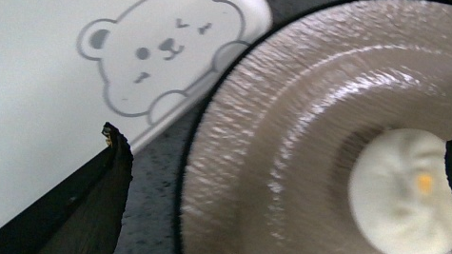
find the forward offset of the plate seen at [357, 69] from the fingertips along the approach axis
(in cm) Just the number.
10.5
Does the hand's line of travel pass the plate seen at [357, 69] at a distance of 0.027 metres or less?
No
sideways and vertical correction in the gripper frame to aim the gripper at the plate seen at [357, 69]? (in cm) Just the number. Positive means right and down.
[5.1, 3.4]
